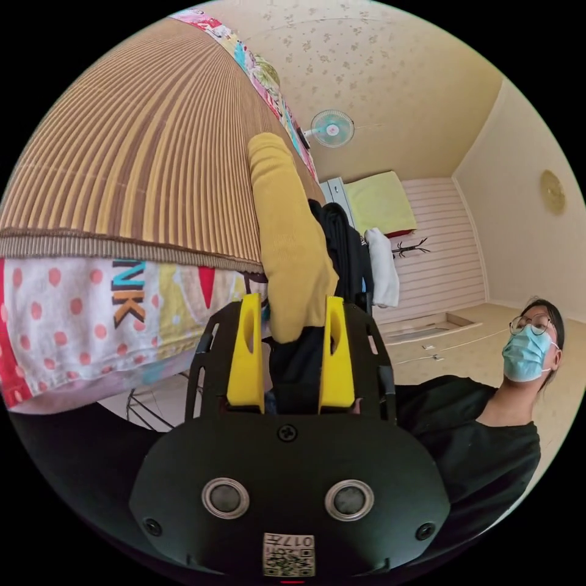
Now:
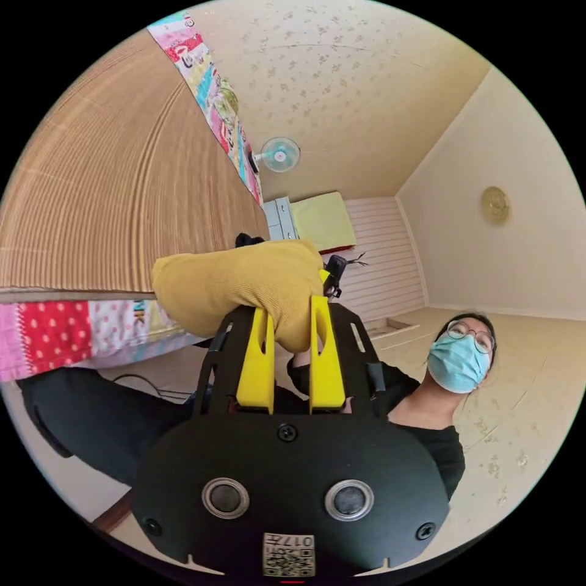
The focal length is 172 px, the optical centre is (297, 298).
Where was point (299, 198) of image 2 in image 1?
[353, 178]
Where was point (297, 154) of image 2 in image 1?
[351, 127]
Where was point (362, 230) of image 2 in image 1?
[422, 213]
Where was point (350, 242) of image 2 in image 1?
[411, 226]
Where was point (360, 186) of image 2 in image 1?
[416, 165]
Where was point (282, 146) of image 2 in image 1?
[334, 120]
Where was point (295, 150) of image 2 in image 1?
[348, 123]
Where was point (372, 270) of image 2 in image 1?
[433, 258]
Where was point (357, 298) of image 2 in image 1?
[418, 288]
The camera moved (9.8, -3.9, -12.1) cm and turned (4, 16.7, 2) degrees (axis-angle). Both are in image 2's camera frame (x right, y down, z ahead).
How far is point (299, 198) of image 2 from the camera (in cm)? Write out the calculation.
In image 1: (353, 178)
Lens distortion: too large to triangulate
Depth by eye ≈ 280.8 cm
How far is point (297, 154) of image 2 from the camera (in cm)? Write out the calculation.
In image 1: (351, 127)
Lens distortion: too large to triangulate
Depth by eye ≈ 142.8 cm
